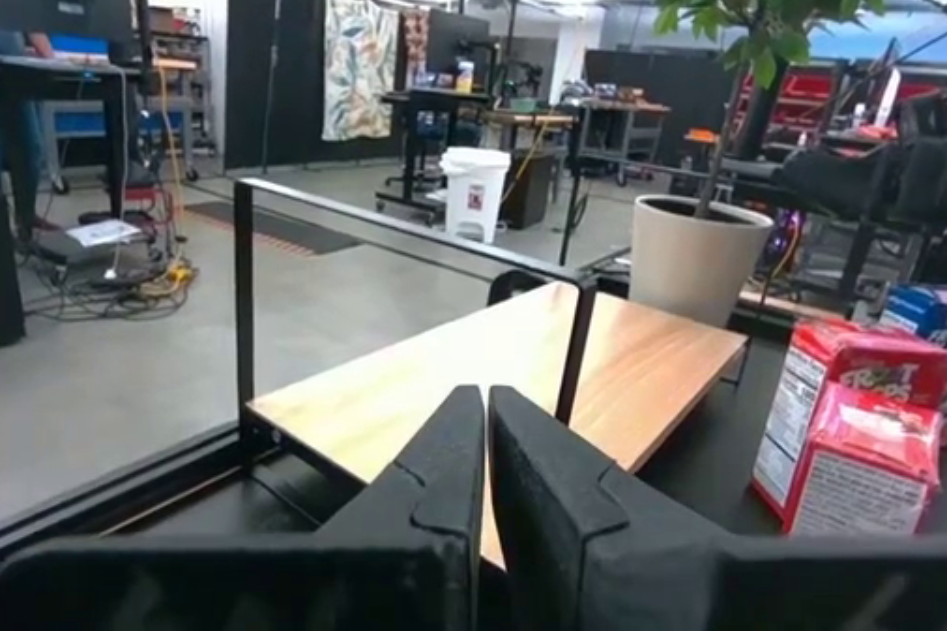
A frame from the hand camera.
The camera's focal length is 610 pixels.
- Would cropping away the left half of this picture keep the plant pot located at (693, 253) in view?
- Yes
- To centre the plant pot located at (693, 253) in the next shot, should the wrist yaw right or left?
- Right
- If the red box located at (867, 478) were knocked straight sideways toward the closer of the photo's left and right edges, which edge would it head for, right or left?
- Right
